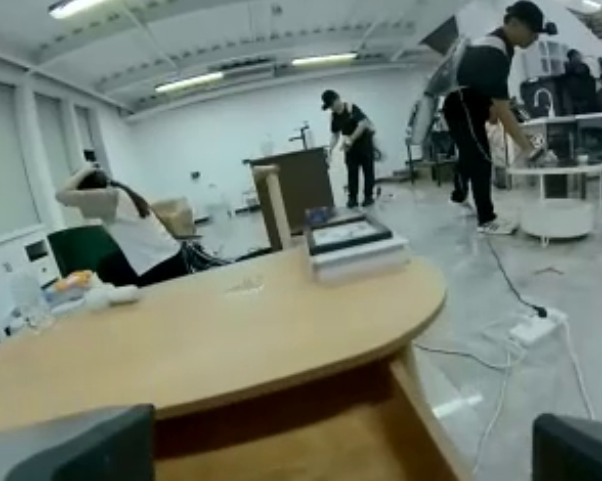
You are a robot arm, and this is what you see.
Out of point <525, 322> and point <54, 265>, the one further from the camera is point <54, 265>.
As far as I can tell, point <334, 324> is 37.3 centimetres from the camera.
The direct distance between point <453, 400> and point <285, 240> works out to 79.0 centimetres.
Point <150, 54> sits 425.7 centimetres from the camera.
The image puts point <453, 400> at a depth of 70.0 centimetres.
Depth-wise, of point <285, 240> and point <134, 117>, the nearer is point <285, 240>.
